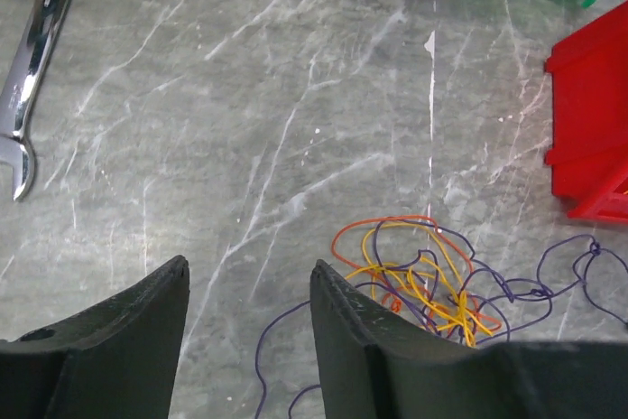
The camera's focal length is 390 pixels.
What is the depth gap between the gripper fingertips and the wrench at (0, 144), along the approach direction only? A rough figure will do.
5 inches
Please report the distance between the fingertips and the red bin at (597, 63). A rough figure will do.
14 inches
Left/right offset of the wrench at (0, 144) with respect to the end effector? A rough figure will do.
left by 7 inches
